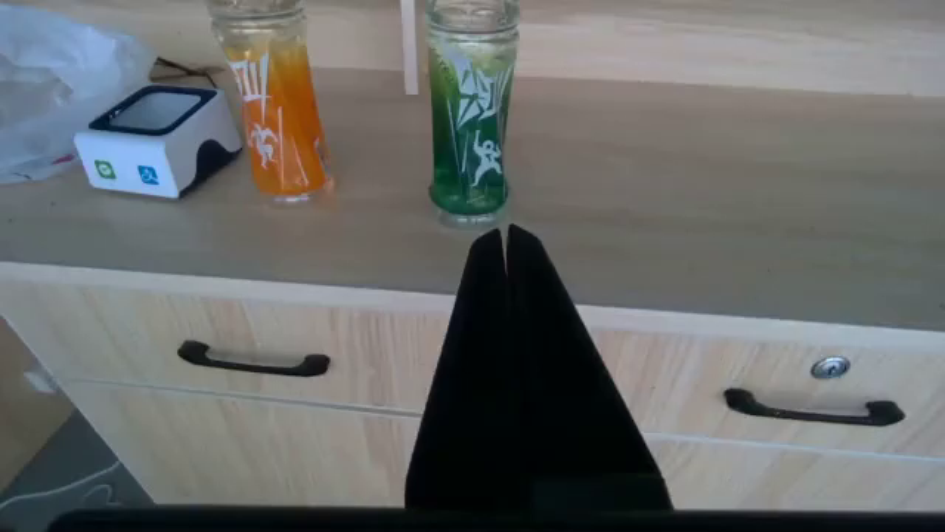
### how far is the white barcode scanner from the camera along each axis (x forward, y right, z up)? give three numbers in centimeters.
(41.5, -26.7, 11.0)

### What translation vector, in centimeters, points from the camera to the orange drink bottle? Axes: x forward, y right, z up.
(34.2, -15.3, 17.4)

